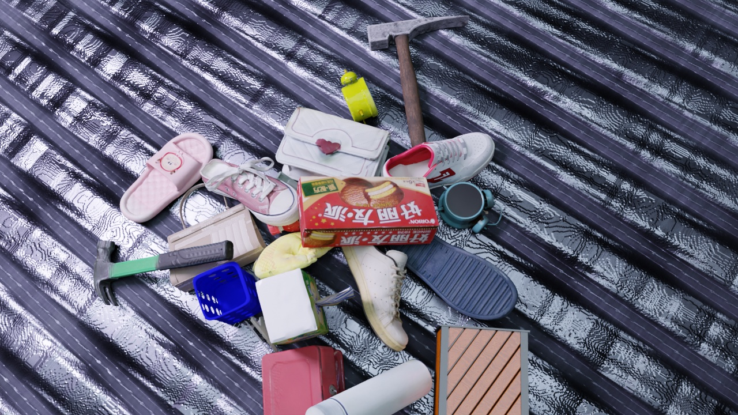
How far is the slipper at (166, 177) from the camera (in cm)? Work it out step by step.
Edges: (123, 215), (207, 139)
Physical size parallel to the image plane ≈ 22.6 cm
Size in the image = √((207 - 123)² + (215 - 139)²) = 113 px
Focal length ≈ 530 px
Depth = focal length · physical size / size in the image = 530 · 22.6 / 113 = 106.0 cm
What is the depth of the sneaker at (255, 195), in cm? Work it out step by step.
Edges: (204, 165), (299, 219)
Physical size parallel to the image plane ≈ 20.4 cm
Size in the image = √((299 - 204)² + (219 - 165)²) = 109 px
Depth = focal length · physical size / size in the image = 530 · 20.4 / 109 = 99.2 cm
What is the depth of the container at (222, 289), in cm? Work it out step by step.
Edges: (198, 302), (256, 281)
Physical size parallel to the image plane ≈ 11.0 cm
Size in the image = √((256 - 198)² + (302 - 281)²) = 62 px
Depth = focal length · physical size / size in the image = 530 · 11.0 / 62 = 94.0 cm
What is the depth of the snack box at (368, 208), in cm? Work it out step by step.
Edges: (299, 213), (435, 209)
Physical size parallel to the image plane ≈ 24.1 cm
Size in the image = √((435 - 299)² + (213 - 209)²) = 136 px
Depth = focal length · physical size / size in the image = 530 · 24.1 / 136 = 93.9 cm
